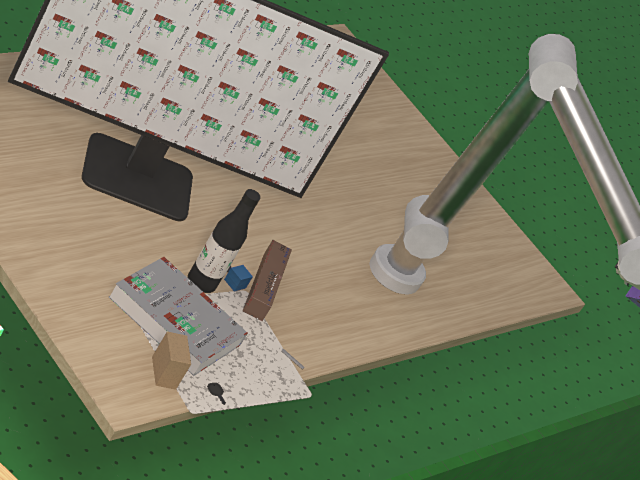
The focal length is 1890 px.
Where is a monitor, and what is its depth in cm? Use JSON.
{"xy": [197, 90], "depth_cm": 355.4}
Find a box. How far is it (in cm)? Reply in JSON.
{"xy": [267, 280], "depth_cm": 357.8}
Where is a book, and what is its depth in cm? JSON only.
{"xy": [178, 312], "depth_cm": 340.6}
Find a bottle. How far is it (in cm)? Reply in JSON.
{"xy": [223, 245], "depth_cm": 346.5}
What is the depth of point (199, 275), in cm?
351.8
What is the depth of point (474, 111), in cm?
573.4
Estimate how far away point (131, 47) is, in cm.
349.6
